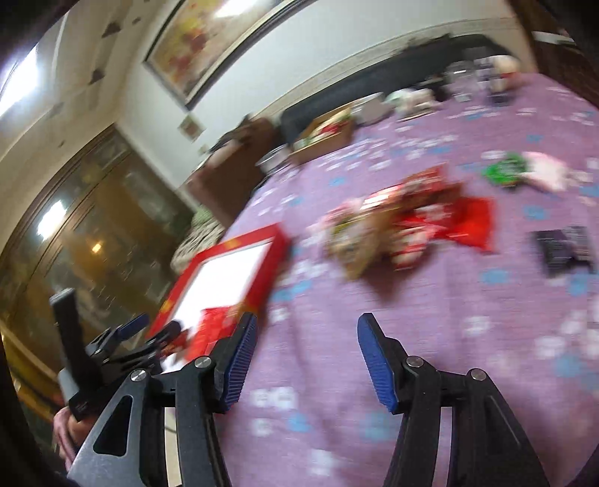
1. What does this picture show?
A wrist or gripper camera looks across a table with a purple flowered cover, holding a pile of wrapped packets, a red and white box and other small items, with another black gripper at the left.
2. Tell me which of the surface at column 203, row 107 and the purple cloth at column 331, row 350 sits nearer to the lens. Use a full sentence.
The surface at column 203, row 107 and the purple cloth at column 331, row 350 differ in depth, and the closer of them is the purple cloth at column 331, row 350.
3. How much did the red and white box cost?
The photo can't tell us what the box cost.
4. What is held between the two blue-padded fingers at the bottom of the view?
Nothing; the fingers are open and empty.
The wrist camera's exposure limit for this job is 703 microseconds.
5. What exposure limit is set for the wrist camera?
The exposure limit is 703 microseconds.
